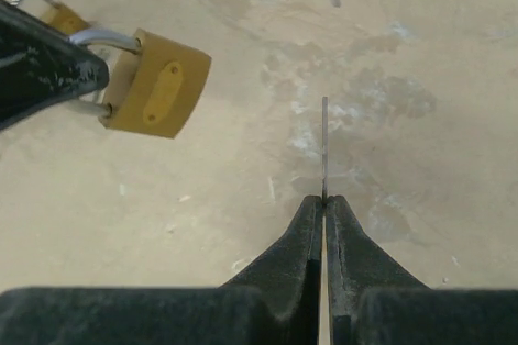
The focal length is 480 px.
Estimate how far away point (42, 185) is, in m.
0.360
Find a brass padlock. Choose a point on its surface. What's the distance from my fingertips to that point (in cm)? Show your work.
Where the fingertips would meet: at (324, 204), depth ≈ 15.0 cm
Brass padlock: at (161, 70), depth ≈ 21.7 cm
Ahead = object depth - fingertip depth = 21.7 - 15.0 = 6.7 cm
Right of the fingertips ≈ -7.5 cm
Down from the fingertips ≈ -5.4 cm
Straight-line distance = √(ahead² + right² + down²) = √(6.7² + (-7.5)² + (-5.4)²) = 11.4 cm
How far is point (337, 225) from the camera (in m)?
0.114
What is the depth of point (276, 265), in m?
0.091
